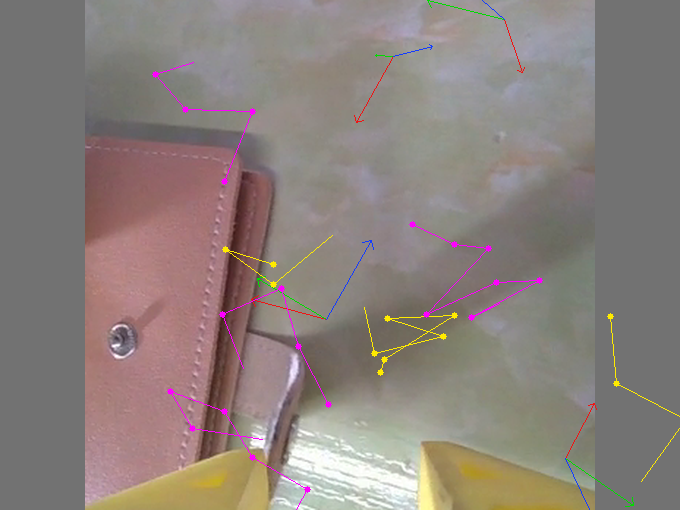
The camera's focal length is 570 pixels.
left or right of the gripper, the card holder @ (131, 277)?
Left!
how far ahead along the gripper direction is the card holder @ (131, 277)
0.069 m from the fingertips.
